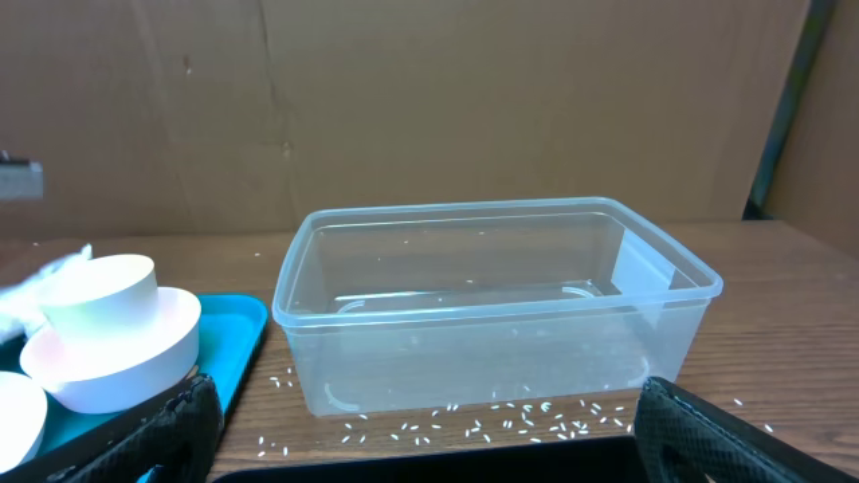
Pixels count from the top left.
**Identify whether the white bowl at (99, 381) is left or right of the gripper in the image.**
left

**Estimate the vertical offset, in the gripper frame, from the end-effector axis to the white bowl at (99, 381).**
down 0.139 m

